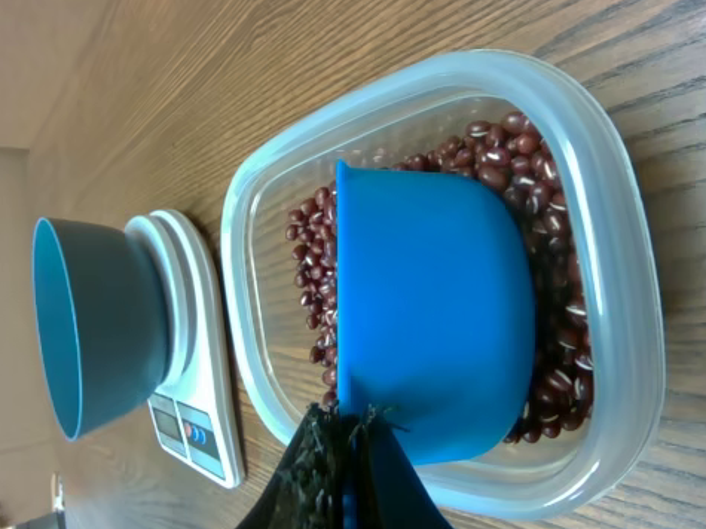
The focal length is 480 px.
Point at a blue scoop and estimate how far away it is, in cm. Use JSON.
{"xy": [437, 297], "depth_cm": 11.2}
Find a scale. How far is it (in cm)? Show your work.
Pixel: (189, 403)
Edges: (165, 210), (200, 473)
Size in pixels = √((200 - 165)² + (473 - 210)²) = 265 px
Physical size ≈ 21.8 cm
Depth = focal length × physical size / size in pixels = 480 × 21.8 / 265 = 39.5 cm
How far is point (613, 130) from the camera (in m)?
0.099
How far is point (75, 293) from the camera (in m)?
0.301
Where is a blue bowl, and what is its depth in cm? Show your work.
Pixel: (97, 284)
Edges: (92, 225), (112, 419)
Size in pixels = √((112 - 92)² + (419 - 225)²) = 195 px
Physical size ≈ 13.8 cm
Depth = focal length × physical size / size in pixels = 480 × 13.8 / 195 = 34.0 cm
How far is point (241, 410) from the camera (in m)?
0.367
